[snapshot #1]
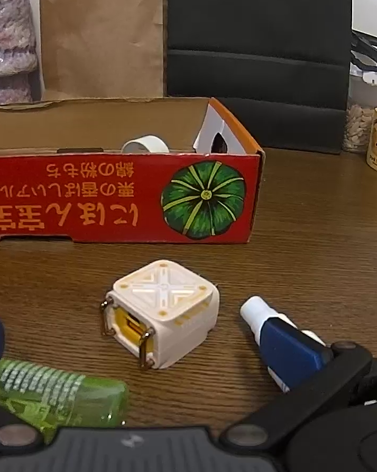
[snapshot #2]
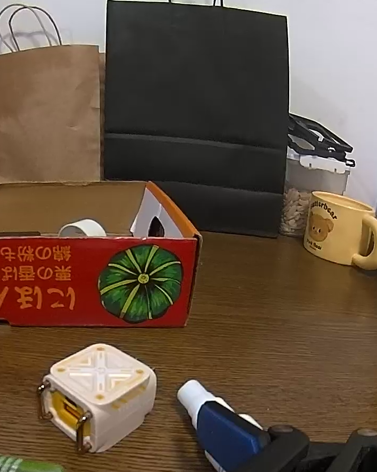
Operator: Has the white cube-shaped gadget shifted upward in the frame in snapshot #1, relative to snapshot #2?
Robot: yes
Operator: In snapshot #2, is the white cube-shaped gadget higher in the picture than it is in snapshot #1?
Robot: no
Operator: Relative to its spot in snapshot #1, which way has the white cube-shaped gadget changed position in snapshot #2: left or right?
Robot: left
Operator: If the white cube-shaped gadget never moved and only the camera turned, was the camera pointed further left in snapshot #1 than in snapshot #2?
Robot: yes
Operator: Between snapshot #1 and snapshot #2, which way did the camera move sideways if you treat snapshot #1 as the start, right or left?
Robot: right
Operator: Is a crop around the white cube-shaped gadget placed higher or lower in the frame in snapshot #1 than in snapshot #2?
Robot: higher
